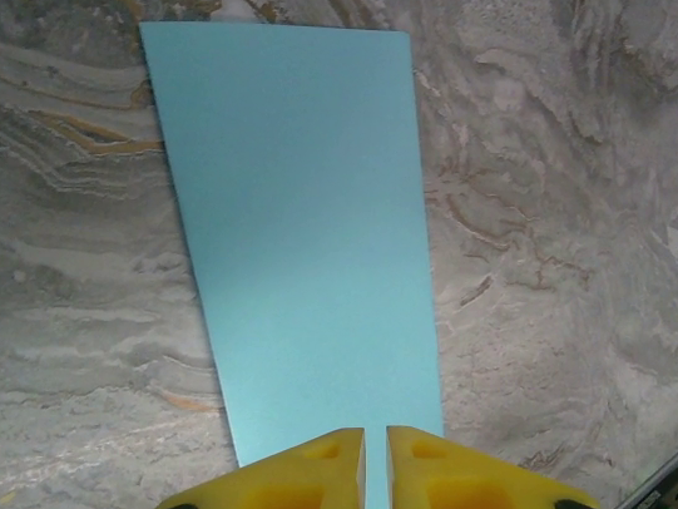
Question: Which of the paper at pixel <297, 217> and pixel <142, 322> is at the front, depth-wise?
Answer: pixel <142, 322>

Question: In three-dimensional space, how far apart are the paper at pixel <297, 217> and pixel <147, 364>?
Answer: 65 mm

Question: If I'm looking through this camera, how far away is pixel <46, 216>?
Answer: 125 mm

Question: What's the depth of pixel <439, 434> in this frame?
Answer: 224 mm

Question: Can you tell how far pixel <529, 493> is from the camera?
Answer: 63 mm

